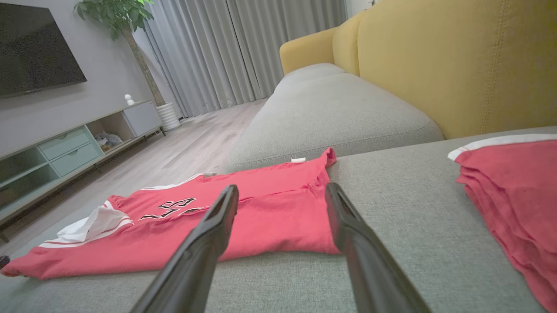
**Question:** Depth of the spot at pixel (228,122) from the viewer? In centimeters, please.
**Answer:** 261.3

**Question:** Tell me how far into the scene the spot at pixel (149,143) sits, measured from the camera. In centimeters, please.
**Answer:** 276.6

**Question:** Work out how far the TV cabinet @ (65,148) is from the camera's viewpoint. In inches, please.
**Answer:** 66.5

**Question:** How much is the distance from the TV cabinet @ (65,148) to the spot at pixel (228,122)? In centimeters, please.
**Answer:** 151.9

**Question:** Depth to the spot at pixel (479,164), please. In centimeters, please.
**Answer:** 18.3

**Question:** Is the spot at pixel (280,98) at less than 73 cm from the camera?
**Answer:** no

